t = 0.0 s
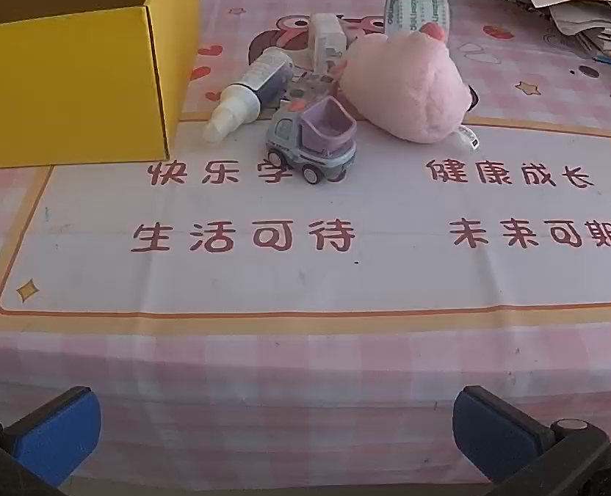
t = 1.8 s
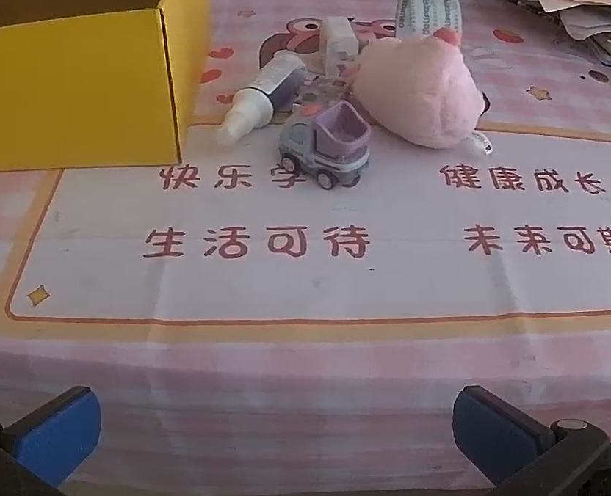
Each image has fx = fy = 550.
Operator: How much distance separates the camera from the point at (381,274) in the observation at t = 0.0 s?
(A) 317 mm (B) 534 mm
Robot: (A)
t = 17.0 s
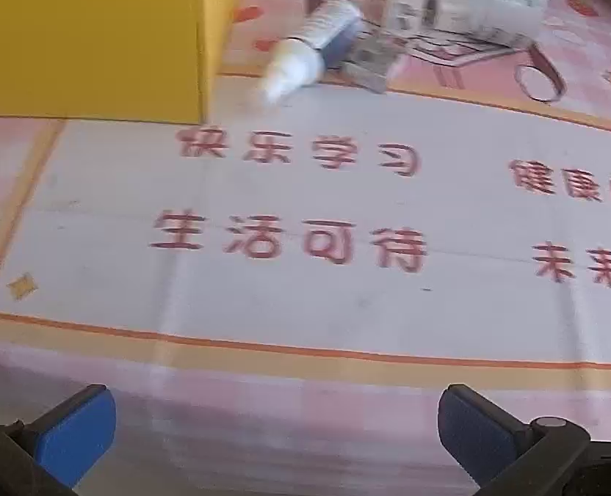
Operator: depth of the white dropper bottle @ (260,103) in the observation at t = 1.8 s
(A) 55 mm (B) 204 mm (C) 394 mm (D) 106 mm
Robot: (C)
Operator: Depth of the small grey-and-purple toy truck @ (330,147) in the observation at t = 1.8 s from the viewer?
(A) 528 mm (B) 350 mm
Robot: (B)
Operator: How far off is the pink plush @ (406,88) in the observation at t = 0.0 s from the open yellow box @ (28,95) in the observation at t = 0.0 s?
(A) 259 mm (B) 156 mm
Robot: (A)
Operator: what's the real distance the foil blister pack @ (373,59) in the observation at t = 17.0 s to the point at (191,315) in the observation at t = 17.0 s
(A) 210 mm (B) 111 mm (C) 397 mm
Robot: (A)
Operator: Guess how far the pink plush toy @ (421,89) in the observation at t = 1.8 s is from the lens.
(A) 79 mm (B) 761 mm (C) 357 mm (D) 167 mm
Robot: (C)
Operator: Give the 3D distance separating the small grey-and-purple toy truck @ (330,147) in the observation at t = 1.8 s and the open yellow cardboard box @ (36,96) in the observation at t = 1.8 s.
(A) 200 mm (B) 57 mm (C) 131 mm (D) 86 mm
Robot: (A)
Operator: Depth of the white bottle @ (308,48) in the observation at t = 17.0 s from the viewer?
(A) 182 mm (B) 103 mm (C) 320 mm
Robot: (C)
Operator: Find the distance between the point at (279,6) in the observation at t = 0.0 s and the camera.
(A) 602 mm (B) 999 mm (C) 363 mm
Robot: (A)
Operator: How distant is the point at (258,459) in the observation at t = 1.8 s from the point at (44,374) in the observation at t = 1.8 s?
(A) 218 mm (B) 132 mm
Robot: (B)
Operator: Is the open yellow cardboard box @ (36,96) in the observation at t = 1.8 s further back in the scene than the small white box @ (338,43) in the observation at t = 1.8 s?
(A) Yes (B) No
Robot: (B)
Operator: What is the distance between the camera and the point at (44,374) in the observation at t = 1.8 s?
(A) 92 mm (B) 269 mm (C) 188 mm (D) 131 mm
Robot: (B)
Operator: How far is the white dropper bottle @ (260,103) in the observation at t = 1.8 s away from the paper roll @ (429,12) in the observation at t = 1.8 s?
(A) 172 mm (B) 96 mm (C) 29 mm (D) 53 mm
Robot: (A)
